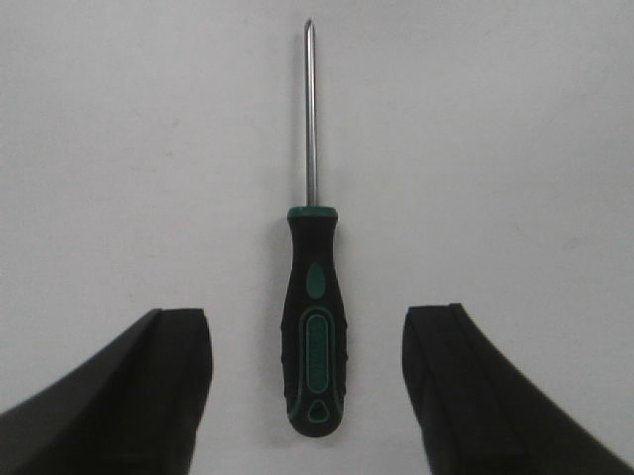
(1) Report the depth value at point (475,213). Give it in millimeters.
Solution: 275mm
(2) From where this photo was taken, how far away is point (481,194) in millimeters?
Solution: 276mm
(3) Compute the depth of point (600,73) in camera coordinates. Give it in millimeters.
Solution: 288mm
